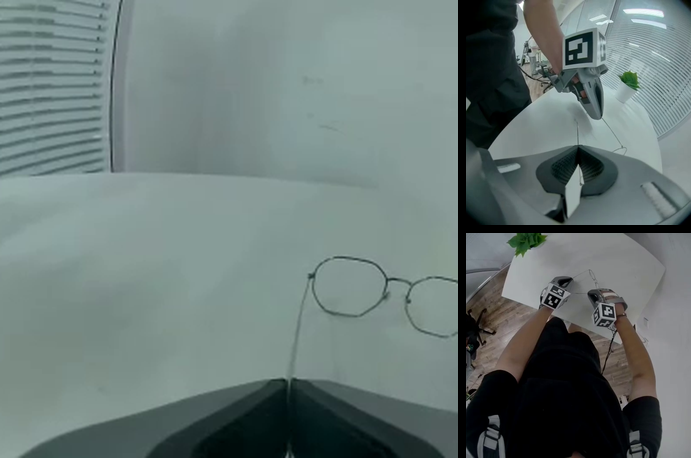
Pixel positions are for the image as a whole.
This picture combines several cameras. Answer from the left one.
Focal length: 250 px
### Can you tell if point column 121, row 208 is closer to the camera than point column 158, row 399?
nope

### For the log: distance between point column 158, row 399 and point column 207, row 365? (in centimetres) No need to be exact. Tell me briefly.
It's about 3 cm.

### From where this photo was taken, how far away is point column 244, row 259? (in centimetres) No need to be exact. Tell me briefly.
Maybe 23 cm.

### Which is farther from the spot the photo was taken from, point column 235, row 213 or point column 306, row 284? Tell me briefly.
My answer is point column 235, row 213.

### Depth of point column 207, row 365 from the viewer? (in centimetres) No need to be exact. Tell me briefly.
Around 14 cm.

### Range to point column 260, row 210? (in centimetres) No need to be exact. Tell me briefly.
It's 33 cm away.

